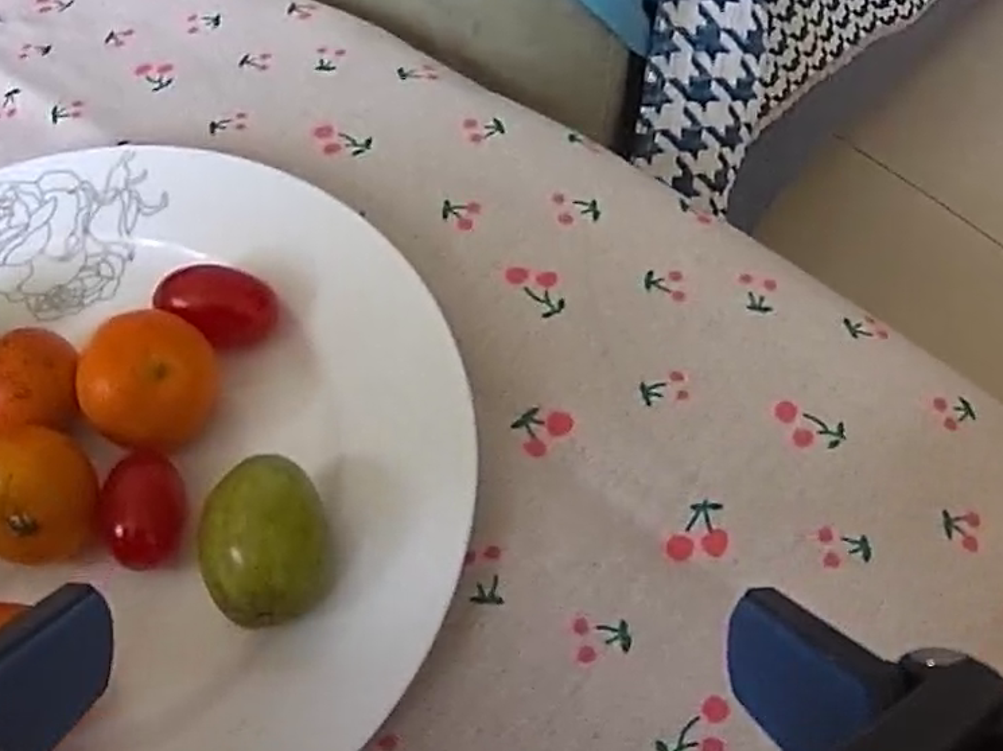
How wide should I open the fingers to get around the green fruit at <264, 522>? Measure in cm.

roughly 3 centimeters

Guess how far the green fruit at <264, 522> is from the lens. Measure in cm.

The green fruit at <264, 522> sits about 19 centimeters away.

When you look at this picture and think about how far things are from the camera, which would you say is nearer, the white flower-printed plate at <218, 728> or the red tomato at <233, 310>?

The closer one is the white flower-printed plate.

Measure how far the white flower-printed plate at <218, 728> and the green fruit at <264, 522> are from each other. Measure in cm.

It comes to 4 centimeters.

